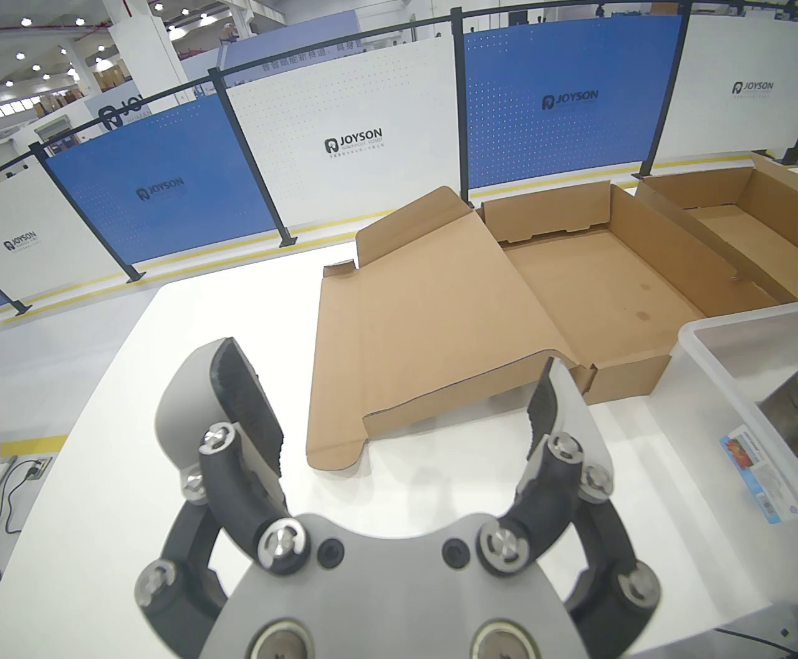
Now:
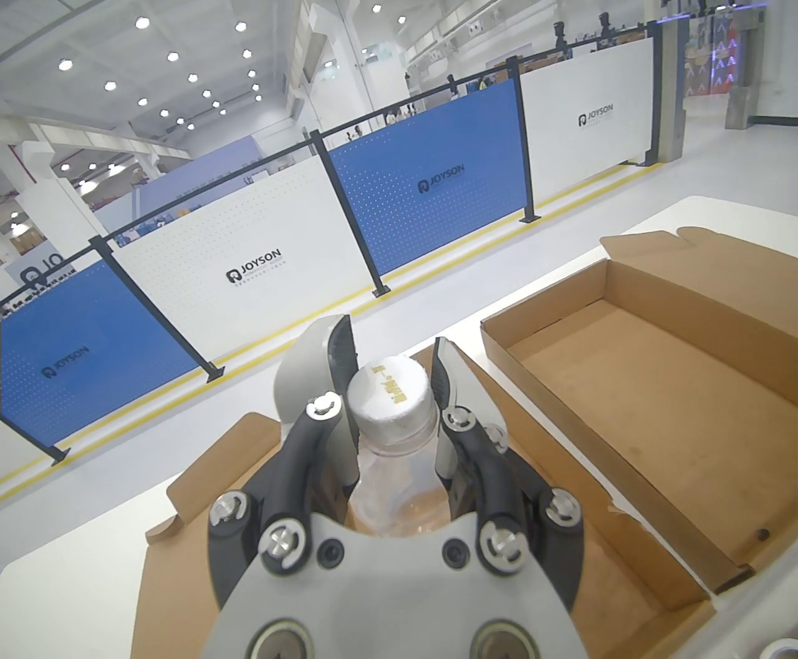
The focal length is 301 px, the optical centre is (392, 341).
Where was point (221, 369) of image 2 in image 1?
[293, 238]
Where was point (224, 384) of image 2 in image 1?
[294, 252]
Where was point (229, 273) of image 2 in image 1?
[328, 142]
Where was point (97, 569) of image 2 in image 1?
[273, 288]
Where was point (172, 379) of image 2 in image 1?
[248, 234]
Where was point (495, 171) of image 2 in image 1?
[629, 111]
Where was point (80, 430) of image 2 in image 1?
[156, 258]
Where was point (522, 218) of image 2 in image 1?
[636, 173]
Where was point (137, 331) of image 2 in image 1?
[229, 177]
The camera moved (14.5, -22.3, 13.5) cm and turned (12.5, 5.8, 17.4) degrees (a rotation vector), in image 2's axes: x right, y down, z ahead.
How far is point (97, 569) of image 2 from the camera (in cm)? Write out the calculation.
Same point in image 1: (273, 288)
Lens distortion: too large to triangulate
Depth by eye ≈ 36.9 cm
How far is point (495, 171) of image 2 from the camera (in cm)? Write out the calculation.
Same point in image 1: (629, 111)
Lens distortion: too large to triangulate
Depth by eye ≈ 230.3 cm
